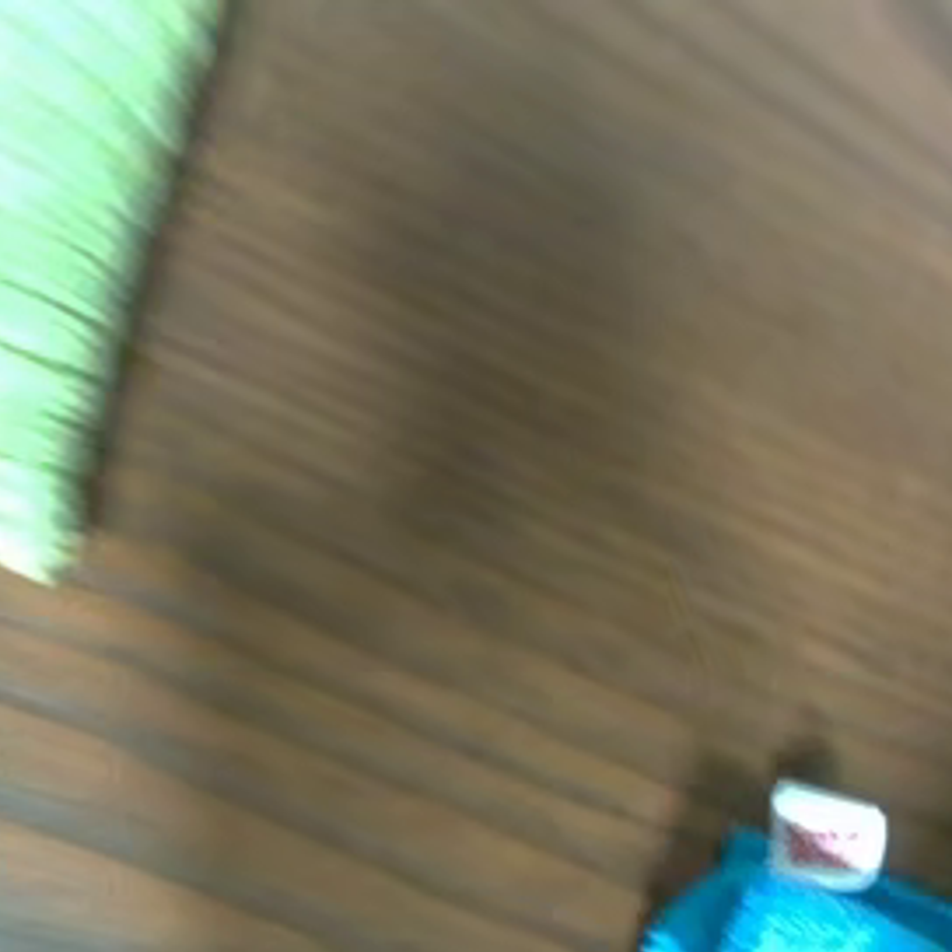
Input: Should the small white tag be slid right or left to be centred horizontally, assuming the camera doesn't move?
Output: left
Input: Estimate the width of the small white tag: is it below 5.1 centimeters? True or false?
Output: true
